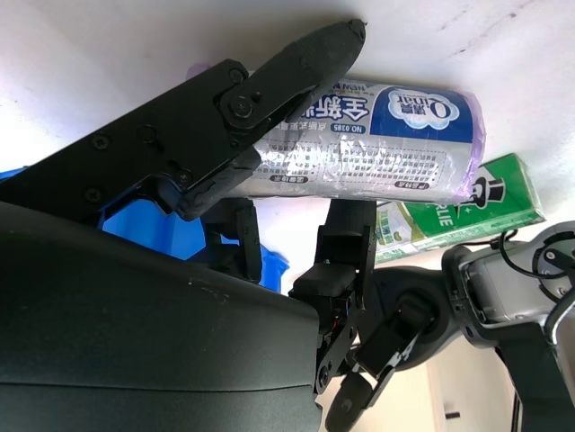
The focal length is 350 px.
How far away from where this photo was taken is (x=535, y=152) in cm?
18.9

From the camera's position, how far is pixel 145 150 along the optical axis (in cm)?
7.4

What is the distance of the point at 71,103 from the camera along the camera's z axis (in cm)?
16.7

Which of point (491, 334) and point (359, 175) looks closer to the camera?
point (359, 175)

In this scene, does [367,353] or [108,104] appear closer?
[108,104]

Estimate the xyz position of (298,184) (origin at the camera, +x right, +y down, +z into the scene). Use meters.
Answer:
(0.001, -0.013, 0.136)

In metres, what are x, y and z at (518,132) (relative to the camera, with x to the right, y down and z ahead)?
(0.113, -0.042, 0.176)

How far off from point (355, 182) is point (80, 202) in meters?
0.095

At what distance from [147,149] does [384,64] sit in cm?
10.7

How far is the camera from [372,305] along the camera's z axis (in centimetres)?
26.6

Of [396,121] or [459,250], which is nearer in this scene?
[396,121]

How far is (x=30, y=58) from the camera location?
0.144m

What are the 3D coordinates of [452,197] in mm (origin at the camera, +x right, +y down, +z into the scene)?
(64, -8, 144)

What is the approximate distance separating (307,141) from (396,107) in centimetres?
3.6

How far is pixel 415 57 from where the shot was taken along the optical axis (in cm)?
13.9

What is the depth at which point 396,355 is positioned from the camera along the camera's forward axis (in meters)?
0.236

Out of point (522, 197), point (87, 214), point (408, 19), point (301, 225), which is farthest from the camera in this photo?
point (301, 225)

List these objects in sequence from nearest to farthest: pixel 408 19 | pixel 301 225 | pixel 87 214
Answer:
pixel 87 214
pixel 408 19
pixel 301 225

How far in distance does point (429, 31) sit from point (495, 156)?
96 mm

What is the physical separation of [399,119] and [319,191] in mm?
40

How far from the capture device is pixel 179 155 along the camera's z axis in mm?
78

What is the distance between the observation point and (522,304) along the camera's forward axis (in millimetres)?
206
